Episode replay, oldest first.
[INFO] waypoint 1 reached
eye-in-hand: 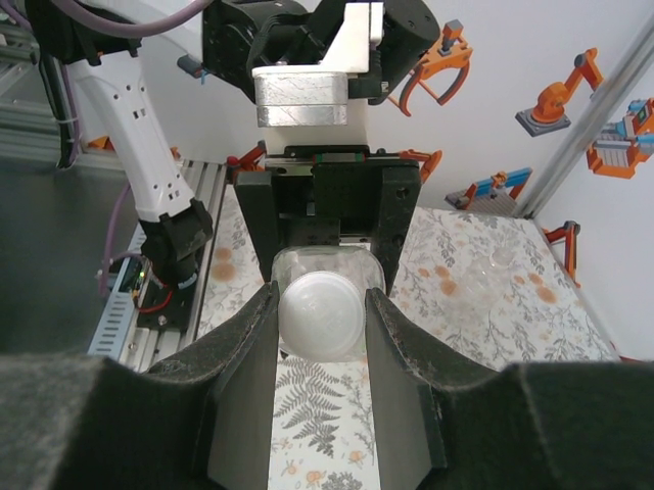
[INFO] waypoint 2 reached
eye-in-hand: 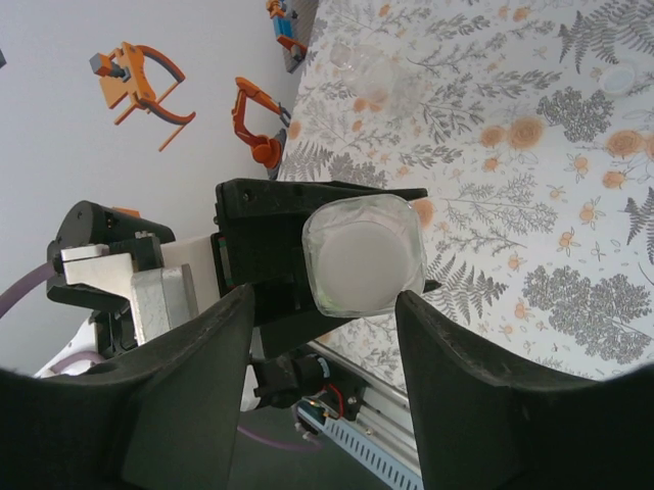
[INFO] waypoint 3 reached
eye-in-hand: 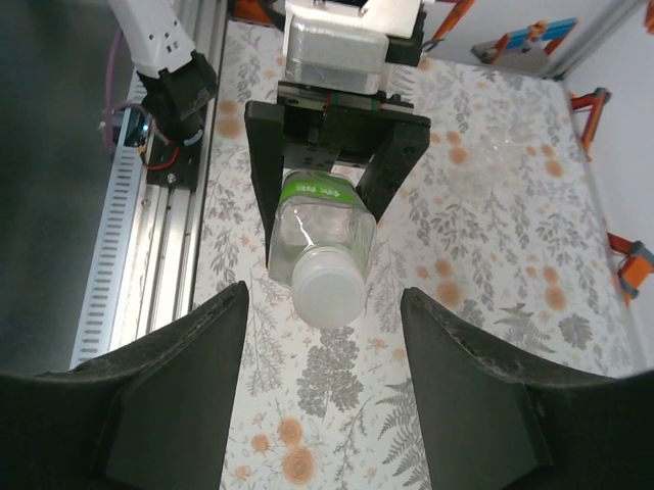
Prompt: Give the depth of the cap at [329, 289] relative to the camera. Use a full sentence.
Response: The z-distance from the camera to the cap at [329, 289] is 16.9 centimeters.

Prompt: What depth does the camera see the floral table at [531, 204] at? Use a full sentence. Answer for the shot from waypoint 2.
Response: The camera is separated from the floral table at [531, 204] by 48.3 centimeters.

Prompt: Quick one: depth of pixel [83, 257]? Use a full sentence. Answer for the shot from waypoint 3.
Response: Looking through the camera, pixel [83, 257] is about 52.8 centimeters away.

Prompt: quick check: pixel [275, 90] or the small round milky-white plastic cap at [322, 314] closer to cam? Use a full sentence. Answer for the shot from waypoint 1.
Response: Of the two, pixel [275, 90] and the small round milky-white plastic cap at [322, 314], the one nearest the camera is the small round milky-white plastic cap at [322, 314].

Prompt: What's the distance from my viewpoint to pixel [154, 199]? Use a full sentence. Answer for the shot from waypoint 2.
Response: The z-distance from the camera to pixel [154, 199] is 75.4 centimeters.

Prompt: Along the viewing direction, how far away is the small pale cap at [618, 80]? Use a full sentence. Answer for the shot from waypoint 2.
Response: Measured from the camera, the small pale cap at [618, 80] is 43.5 centimeters away.

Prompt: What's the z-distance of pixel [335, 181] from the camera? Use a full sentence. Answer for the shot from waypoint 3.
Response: Seen from the camera, pixel [335, 181] lies at a depth of 26.1 centimeters.

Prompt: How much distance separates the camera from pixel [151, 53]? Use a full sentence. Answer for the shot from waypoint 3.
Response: The camera's distance to pixel [151, 53] comes out to 45.0 centimeters.

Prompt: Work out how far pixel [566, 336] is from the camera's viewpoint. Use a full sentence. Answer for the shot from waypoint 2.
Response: Pixel [566, 336] has a depth from the camera of 44.0 centimeters.

